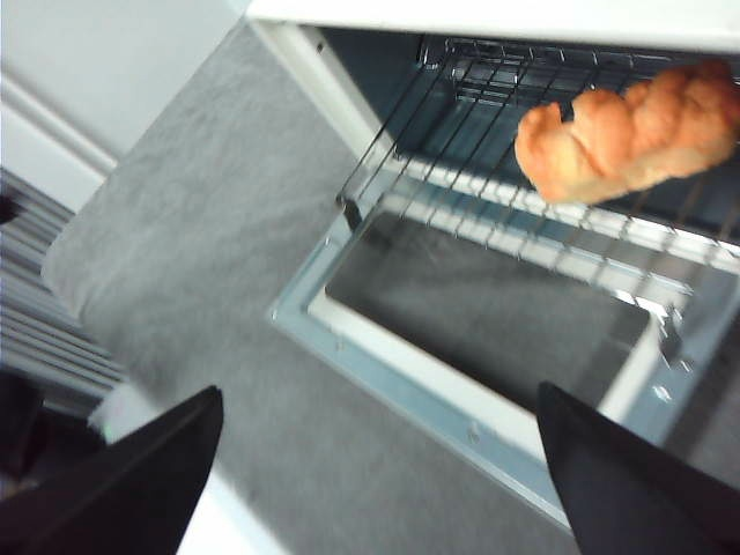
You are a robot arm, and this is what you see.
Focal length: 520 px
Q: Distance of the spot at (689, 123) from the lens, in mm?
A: 246 mm
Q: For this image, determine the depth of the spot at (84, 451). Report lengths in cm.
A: 47.5 cm
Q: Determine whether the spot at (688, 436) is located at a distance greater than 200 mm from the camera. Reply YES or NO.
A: YES
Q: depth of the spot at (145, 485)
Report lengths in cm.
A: 8.9 cm
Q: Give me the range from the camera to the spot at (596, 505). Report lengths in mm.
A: 95 mm
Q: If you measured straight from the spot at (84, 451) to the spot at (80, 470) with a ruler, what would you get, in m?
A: 0.466 m
